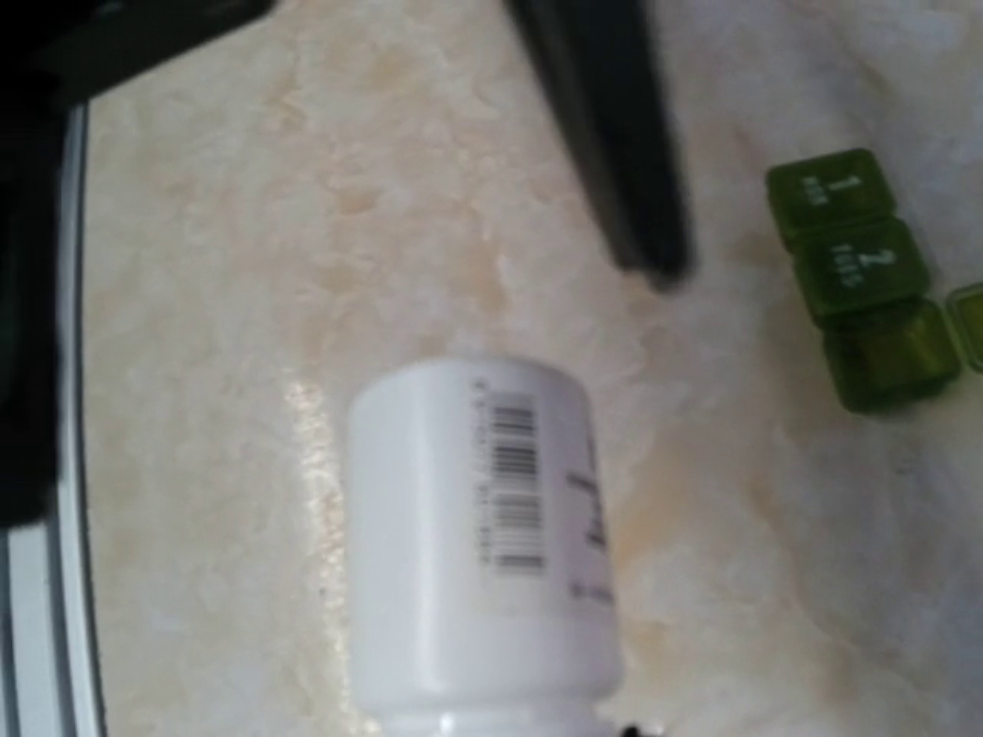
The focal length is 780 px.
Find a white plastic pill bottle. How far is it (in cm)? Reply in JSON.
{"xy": [486, 622], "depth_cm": 7.8}
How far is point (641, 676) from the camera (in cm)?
23.2
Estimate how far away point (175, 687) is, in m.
0.264
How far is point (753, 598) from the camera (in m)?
0.232
